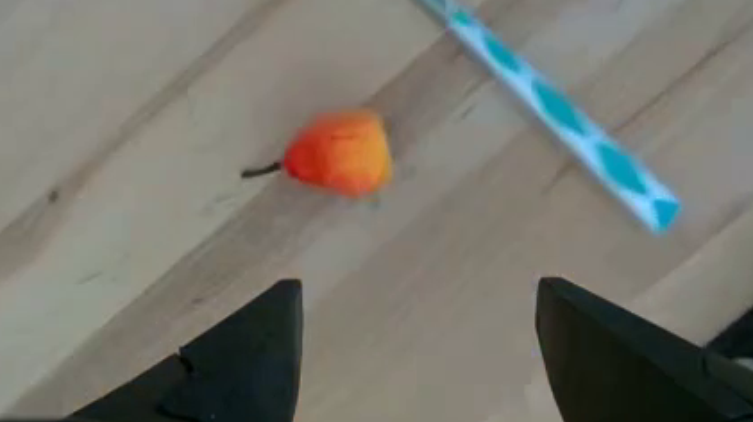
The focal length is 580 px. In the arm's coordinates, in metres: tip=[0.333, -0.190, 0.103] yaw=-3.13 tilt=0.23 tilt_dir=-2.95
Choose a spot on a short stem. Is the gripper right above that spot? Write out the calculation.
Short stem: at (262, 170)
Going straight down, the gripper lands at: (337, 178)
Offset right in the picture: about -0.023 m
Offset up in the picture: about -0.002 m
Picture right, in the arm's axes = (cos(yaw), sin(yaw)) = (cos(-3.13), sin(-3.13)) = (-1.000, -0.012)
Picture up, in the arm's axes = (-sin(yaw), cos(yaw)) = (0.012, -1.000)
Move = offset right * picture right + offset up * picture up = -0.023 * (-1.000, -0.012) + (-0.002) * (0.012, -1.000) = (0.023, 0.002) m
Target = tip + move = (0.333, -0.190) + (0.023, 0.002) = (0.356, -0.188) m
Distance to move = sqrt(0.023^2 + 0.002^2) = 0.023 m
Lined up (within 0.02 m)? 0.023 >= 0.02, so no
